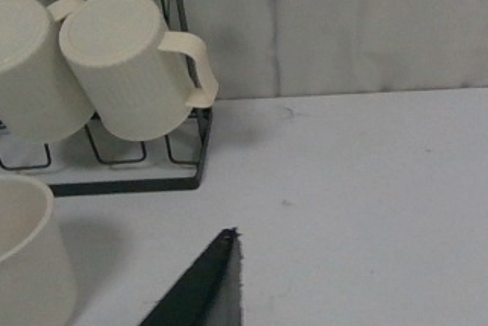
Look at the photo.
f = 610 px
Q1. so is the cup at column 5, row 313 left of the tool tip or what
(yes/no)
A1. Yes

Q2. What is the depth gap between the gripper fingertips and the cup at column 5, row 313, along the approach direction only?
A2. The cup at column 5, row 313: 0.162 meters.

